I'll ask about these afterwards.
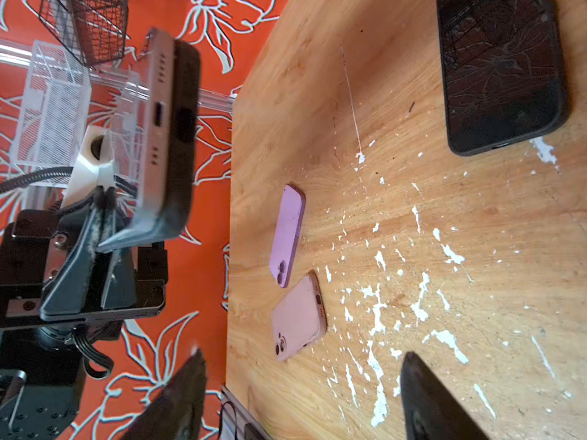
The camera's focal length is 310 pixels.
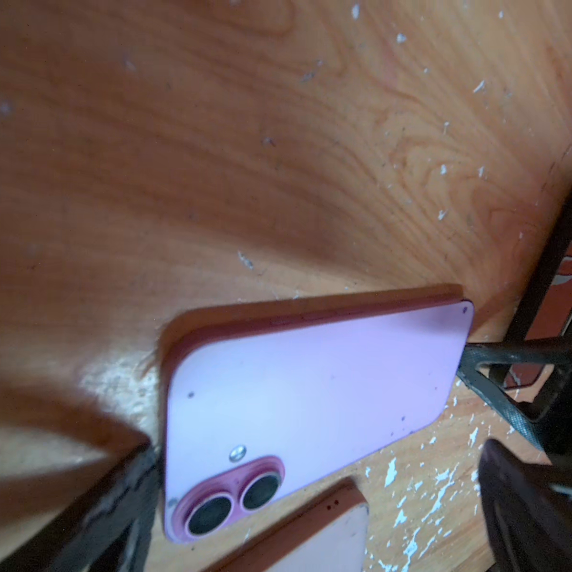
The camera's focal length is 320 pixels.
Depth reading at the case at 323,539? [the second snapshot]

Around 14.9 cm.

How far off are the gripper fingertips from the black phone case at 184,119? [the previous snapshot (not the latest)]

Around 8.8 cm.

